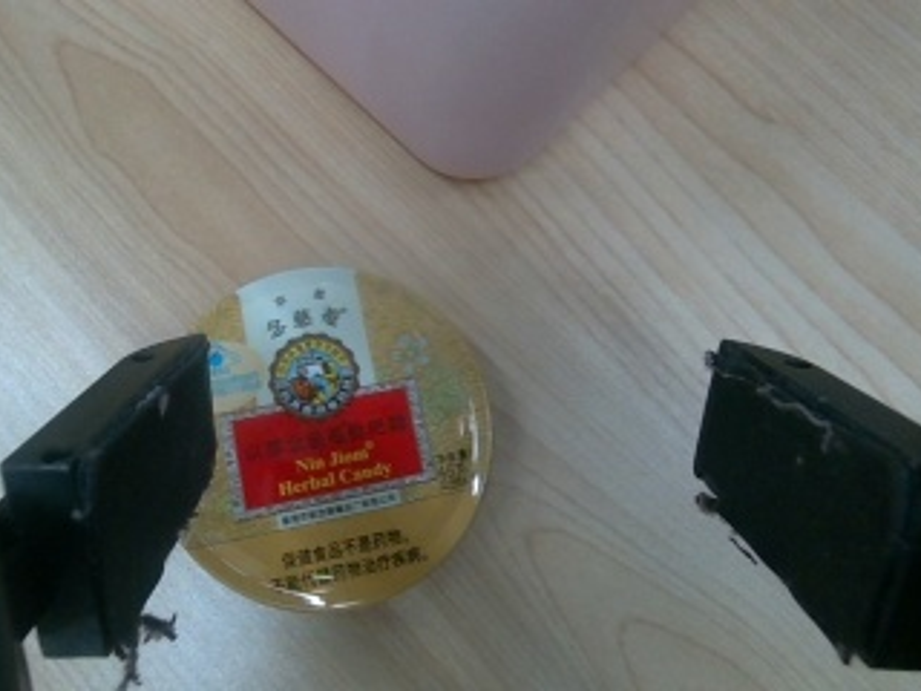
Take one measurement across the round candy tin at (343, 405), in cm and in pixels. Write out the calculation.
Physical span ≈ 6.8 cm
Endpoints: (330, 608), (353, 272)
Span in the image = √((353 - 330)² + (608 - 272)²) = 337 px
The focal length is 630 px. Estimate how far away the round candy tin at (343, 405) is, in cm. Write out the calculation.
Distance from the camera = focal length × physical span / span in the image = 630 × 6.8 / 337 = 12.7 cm
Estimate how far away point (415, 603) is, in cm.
14.4
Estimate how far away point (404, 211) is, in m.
0.162
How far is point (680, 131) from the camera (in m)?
0.172
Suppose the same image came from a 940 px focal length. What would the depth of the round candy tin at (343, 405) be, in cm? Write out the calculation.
Distance from the camera = focal length × physical span / span in the image = 940 × 6.8 / 337 = 19.0 cm
